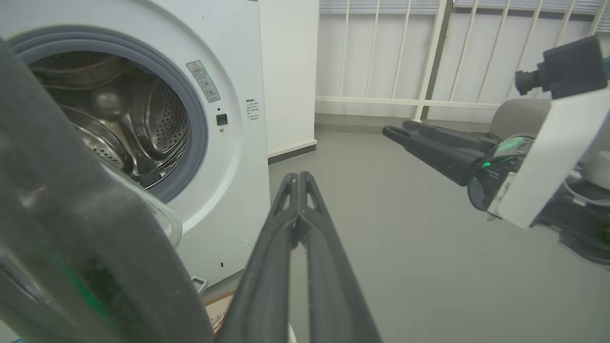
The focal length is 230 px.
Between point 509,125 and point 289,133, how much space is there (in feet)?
3.907

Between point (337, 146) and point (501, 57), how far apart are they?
1253 mm

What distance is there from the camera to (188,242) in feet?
1.765

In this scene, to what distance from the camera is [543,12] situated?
52.02 inches

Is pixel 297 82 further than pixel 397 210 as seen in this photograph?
Yes

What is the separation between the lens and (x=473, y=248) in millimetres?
797

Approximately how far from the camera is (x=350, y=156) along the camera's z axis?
1445mm

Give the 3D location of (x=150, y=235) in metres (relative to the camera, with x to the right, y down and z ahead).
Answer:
(-0.063, 0.029, 0.096)

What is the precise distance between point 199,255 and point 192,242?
51 mm

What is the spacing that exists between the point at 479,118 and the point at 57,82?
2.286 meters

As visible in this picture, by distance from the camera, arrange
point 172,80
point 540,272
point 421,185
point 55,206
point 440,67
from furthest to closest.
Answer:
point 440,67
point 421,185
point 540,272
point 172,80
point 55,206

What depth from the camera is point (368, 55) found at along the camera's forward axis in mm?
1729

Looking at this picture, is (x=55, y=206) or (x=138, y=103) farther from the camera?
(x=138, y=103)

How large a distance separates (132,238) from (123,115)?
79.6cm

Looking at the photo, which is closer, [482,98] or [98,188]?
[98,188]

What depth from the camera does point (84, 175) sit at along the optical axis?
89 mm

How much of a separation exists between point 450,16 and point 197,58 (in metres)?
1.755

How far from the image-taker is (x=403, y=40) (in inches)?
63.42

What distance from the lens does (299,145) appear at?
1.421 meters

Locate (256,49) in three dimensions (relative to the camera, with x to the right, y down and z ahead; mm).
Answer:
(-93, -232, 468)

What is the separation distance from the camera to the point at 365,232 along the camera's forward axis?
0.873 m

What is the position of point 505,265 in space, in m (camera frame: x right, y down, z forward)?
(0.661, 0.329, 0.728)

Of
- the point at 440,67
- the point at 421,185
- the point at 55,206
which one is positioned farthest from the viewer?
the point at 440,67
